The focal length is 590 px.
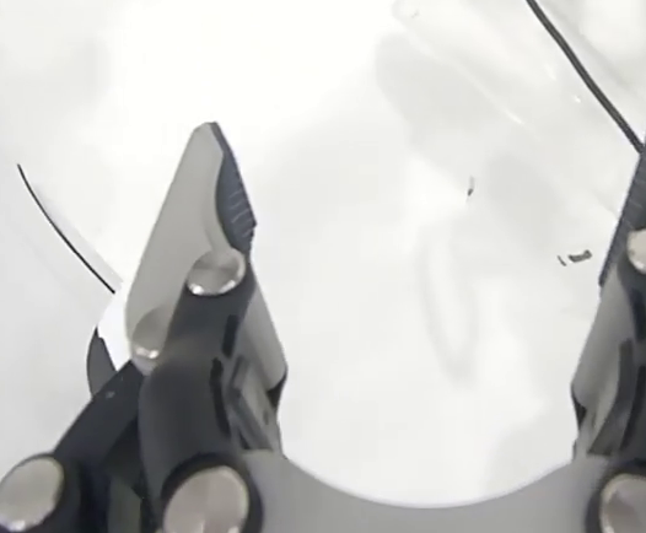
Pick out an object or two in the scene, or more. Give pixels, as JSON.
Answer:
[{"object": "thin black strand", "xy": [58, 229]}]

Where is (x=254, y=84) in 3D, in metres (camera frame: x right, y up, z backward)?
(-0.025, 0.070, -0.229)

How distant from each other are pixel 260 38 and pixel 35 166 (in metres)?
0.178

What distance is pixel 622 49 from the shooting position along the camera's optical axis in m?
0.153

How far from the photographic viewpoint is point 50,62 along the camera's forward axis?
285 millimetres

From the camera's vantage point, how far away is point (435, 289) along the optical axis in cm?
23.4

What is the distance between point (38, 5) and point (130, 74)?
6.1 centimetres

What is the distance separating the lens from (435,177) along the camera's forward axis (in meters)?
0.208

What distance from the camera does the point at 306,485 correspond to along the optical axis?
80mm

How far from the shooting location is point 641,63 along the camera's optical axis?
0.152 meters

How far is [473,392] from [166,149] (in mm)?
170

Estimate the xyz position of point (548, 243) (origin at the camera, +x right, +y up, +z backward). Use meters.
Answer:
(0.080, 0.006, -0.199)

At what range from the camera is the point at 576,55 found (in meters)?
0.160

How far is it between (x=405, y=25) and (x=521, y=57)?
0.040 meters

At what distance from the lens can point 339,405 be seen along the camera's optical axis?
0.971ft
